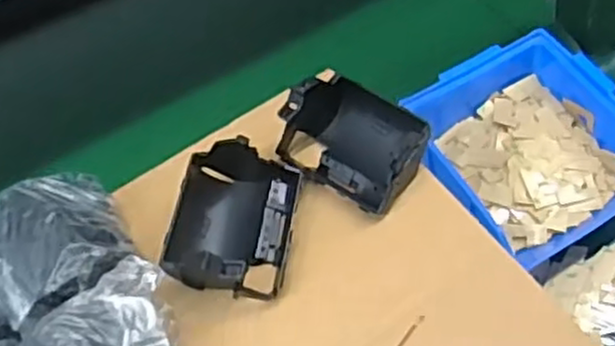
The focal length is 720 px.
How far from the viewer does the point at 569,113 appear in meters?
0.478

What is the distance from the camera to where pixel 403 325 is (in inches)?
13.61

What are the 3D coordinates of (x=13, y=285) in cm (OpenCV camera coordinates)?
(-12.3, 4.9, 35.9)

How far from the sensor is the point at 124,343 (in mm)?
337

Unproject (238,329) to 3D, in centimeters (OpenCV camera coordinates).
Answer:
(-2.9, 7.3, 35.9)

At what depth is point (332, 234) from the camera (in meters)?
0.377

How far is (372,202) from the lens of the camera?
378mm

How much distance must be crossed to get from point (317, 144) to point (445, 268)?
10.5cm

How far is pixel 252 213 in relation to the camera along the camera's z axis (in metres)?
0.385

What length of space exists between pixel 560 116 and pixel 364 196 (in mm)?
184

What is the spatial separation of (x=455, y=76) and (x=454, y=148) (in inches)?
2.08

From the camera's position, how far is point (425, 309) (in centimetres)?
34.6

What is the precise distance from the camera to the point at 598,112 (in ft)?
1.483

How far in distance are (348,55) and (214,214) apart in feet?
0.792

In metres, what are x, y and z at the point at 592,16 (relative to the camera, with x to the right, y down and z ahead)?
(0.208, -0.115, 0.492)

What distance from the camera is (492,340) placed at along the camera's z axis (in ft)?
1.075
